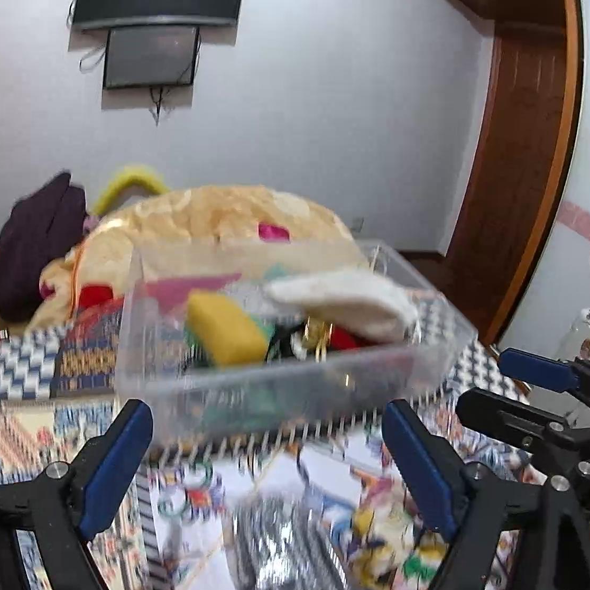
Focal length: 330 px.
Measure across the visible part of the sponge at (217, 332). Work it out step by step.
True span ~ 3.8 cm
Endpoints: (200, 344), (246, 313)
Span in pixels = sqrt((246 - 200)**2 + (344 - 313)**2) = 55 px
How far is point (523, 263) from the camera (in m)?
1.065
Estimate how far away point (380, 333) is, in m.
0.226
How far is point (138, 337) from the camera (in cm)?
19.8
